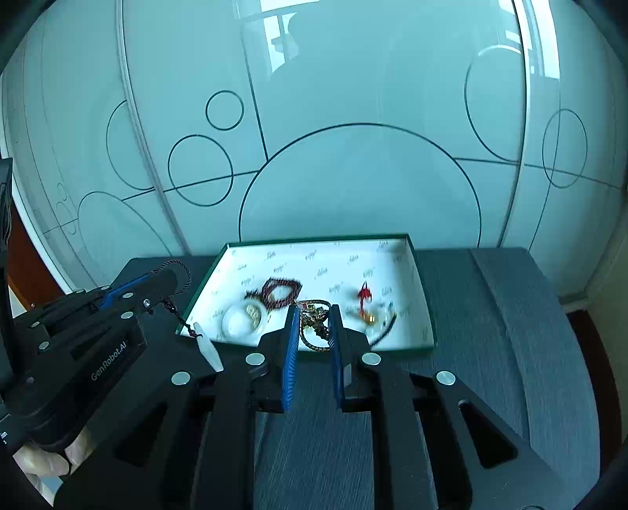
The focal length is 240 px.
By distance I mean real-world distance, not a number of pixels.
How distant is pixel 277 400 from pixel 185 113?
1.483 ft

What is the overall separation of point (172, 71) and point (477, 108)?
513mm

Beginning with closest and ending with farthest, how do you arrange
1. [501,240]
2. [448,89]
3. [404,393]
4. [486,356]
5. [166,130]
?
[404,393] → [486,356] → [448,89] → [166,130] → [501,240]

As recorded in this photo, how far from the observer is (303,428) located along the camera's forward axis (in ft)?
0.682

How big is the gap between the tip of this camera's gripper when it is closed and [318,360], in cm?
16.8

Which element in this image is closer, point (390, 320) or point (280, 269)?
point (390, 320)

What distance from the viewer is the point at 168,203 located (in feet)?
1.500

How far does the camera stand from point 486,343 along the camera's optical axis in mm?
241

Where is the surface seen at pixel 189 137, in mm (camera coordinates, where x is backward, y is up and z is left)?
(-359, 214, 225)

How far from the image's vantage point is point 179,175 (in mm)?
412

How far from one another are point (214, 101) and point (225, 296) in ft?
1.080

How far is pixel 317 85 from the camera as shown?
0.957ft

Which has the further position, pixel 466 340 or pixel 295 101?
pixel 295 101

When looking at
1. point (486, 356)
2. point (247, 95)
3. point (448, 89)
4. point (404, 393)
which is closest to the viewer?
point (404, 393)

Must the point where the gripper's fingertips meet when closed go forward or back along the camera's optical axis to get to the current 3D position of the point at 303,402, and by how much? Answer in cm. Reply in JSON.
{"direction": "forward", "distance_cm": 10.3}

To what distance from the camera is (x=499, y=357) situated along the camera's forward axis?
218mm

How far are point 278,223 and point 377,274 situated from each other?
210 mm

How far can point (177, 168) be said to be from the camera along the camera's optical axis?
1.317 ft

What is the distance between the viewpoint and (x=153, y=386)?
25.1cm

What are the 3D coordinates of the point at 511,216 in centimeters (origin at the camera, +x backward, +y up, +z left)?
(-36.7, 8.0, -40.3)

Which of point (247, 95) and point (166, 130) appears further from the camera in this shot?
point (166, 130)

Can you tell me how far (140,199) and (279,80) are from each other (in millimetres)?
418

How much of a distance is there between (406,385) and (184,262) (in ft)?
1.716

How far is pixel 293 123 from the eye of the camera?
1.098ft

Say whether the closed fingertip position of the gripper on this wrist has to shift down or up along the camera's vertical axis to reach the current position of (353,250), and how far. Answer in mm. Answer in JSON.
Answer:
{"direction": "up", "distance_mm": 45}

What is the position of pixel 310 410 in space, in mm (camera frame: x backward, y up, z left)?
(-224, -168, 4)

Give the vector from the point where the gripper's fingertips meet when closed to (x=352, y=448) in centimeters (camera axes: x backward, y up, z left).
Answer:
(-5.4, -15.7, -3.8)
